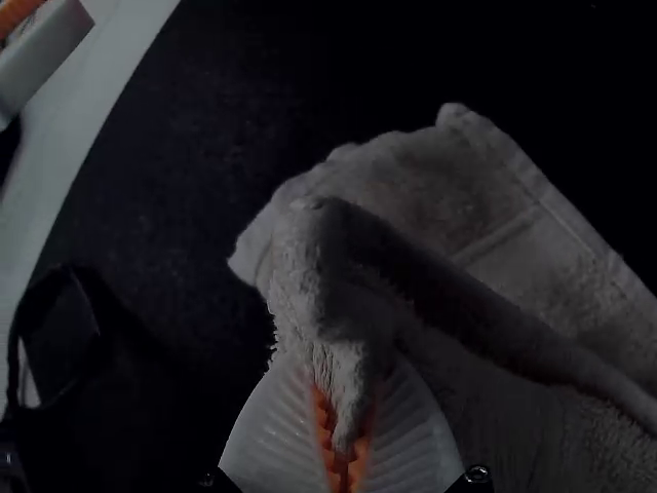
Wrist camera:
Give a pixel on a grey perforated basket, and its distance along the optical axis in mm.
I'd need a view that shows the grey perforated basket, and this one doesn't.

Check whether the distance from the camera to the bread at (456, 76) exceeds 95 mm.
I don't see the bread anywhere in the frame.

